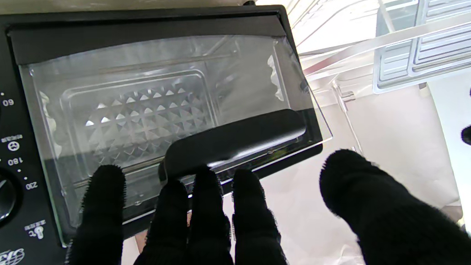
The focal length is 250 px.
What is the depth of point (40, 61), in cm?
18.1
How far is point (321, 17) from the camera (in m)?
0.425
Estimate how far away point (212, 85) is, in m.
0.245
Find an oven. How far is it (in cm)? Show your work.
Location: (160, 92)
Endpoints: (126, 11), (135, 233)
Size in the image = sqrt((135 - 126)^2 + (233 - 11)^2) = 222 px
True size ≈ 18.0 cm
Distance from the camera = focal length * true size / size in the image = 250 * 18.0 / 222 = 20.3 cm
